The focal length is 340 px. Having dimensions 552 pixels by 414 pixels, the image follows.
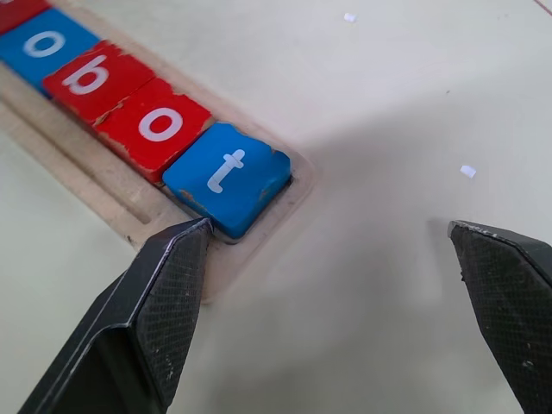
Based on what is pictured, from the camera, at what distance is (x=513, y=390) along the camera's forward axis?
0.237 ft

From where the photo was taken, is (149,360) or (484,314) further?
(484,314)

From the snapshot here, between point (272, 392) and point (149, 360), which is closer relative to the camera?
point (149, 360)

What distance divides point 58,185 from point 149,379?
0.08 m

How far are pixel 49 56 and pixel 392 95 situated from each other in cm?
13.1

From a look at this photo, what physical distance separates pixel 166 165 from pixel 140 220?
1.9 cm

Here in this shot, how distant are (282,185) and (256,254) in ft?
0.08

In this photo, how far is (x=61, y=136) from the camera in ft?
0.38

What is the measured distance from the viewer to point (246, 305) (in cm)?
10.1

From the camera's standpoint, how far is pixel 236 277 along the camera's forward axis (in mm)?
104

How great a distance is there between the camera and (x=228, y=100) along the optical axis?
0.431 ft

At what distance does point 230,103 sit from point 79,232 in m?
0.07

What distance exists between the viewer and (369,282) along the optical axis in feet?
0.34

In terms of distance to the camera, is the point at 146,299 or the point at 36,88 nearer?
the point at 146,299

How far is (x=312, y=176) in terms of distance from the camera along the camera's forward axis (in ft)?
0.39

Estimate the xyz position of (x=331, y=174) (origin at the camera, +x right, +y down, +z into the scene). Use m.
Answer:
(0.021, -0.011, 0.119)

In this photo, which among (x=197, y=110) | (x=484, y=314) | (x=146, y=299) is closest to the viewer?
(x=146, y=299)

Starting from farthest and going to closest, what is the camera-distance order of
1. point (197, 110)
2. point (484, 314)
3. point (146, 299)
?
point (197, 110) → point (484, 314) → point (146, 299)

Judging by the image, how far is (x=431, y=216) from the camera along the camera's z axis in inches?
4.52

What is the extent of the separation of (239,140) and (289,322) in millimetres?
59

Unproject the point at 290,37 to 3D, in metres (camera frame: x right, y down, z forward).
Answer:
(0.008, -0.073, 0.147)

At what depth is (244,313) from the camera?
0.326ft

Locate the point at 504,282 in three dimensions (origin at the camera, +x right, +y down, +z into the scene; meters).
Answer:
(0.052, 0.017, 0.076)
